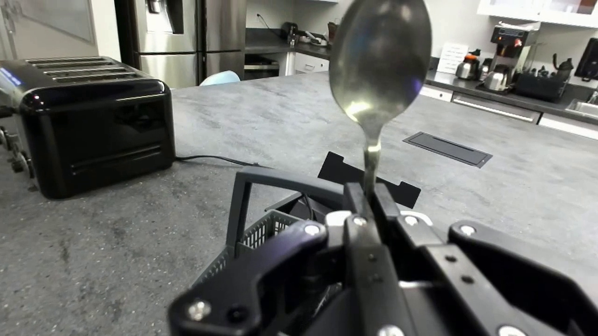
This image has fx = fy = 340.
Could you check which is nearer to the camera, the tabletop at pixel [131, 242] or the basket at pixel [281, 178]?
The basket, by the look of it.
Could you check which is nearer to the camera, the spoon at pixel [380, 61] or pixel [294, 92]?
The spoon at pixel [380, 61], by the look of it.
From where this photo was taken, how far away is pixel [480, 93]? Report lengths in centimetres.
It's 252.0 centimetres away.
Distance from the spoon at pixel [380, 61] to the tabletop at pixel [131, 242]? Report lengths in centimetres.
49.4 centimetres
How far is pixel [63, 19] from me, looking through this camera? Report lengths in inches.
That's 95.7 inches.
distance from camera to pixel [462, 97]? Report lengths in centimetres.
About 261.7 centimetres.
